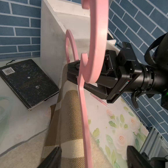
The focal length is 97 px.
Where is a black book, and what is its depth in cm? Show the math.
Position in the image: (27, 82)
Opposite edges: (13, 63), (44, 100)
Span in pixels = sqrt((44 - 13)^2 + (100 - 63)^2) = 48 px
True span ≈ 21.9 cm
Distance = focal length * true span / span in pixels = 97 * 21.9 / 48 = 44.3 cm
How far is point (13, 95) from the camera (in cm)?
38.8
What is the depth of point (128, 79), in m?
0.145
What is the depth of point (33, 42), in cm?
51.2
